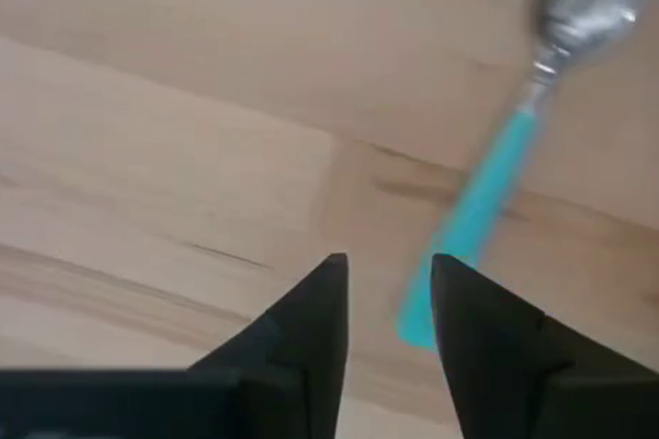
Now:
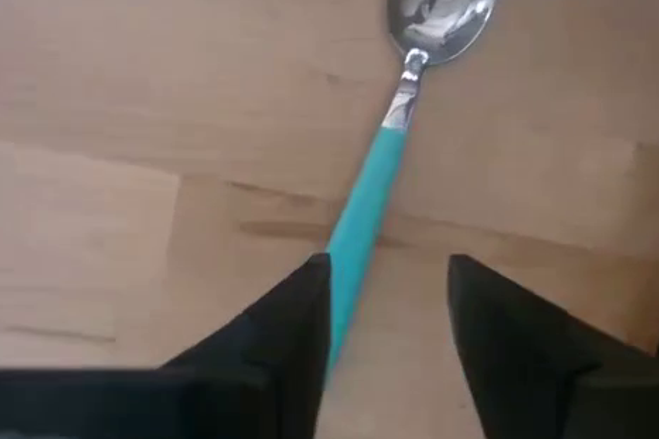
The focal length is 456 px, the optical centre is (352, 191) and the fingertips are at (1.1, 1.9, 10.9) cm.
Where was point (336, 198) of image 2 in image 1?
[465, 169]
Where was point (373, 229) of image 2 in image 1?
[491, 206]
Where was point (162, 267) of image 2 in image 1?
[313, 212]
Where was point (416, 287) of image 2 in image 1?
[528, 255]
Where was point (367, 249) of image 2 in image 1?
[483, 222]
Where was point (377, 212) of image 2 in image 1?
[496, 193]
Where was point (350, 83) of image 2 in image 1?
[494, 72]
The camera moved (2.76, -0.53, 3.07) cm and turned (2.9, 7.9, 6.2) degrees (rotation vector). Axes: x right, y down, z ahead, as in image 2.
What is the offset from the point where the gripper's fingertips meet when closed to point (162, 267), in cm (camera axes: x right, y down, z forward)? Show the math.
Same point in image 1: (313, 212)
Lens distortion: small
With the camera's turn undone = (313, 212) rotated by (-2.9, -7.9, -6.2) degrees = (252, 244)
Disparity in x = 252 - 162 = 90 px
Pixels from centre = 252 - 352 = -100 px
Depth = (focal length * move right - pixels from centre * move ahead) / disparity = (456 * 2.76 - (-100) * 3.07) / 90 = (1258.56 - (-307)) / 90 = 1565.56 / 90 = 17.4 cm
Right of the camera = (x - centre x) * depth / focal length = (162 - 352) * 17.4 / 456 = -7.2 cm
Down from the camera = (y - centre y) * depth / focal length = (267 - 191) * 17.4 / 456 = 2.9 cm
From the fingertips = (right, down, depth) - fingertips = (-7.2, 2.9, 17.4) - (1.1, 1.9, 10.9) = (-8.3, 1.0, 6.5) cm
Would the fingertips close on that exact spot? no
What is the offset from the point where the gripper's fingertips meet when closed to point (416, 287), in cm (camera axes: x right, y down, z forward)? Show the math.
Same point in image 1: (528, 255)
Lens distortion: small
With the camera's turn undone = (528, 255) rotated by (-2.9, -7.9, -6.2) degrees = (467, 260)
Disparity in x = 467 - 416 = 51 px
Pixels from centre = 467 - 352 = 115 px
Depth = (focal length * move right - pixels from centre * move ahead) / disparity = (456 * 2.76 - 115 * 3.07) / 51 = (1258.56 - 353.05) / 51 = 905.51 / 51 = 17.8 cm
Right of the camera = (x - centre x) * depth / focal length = (416 - 352) * 17.8 / 456 = 2.5 cm
Down from the camera = (y - centre y) * depth / focal length = (287 - 191) * 17.8 / 456 = 3.7 cm
From the fingertips = (right, down, depth) - fingertips = (2.5, 3.7, 17.8) - (1.1, 1.9, 10.9) = (1.4, 1.8, 6.9) cm
Would the fingertips close on that exact spot? no
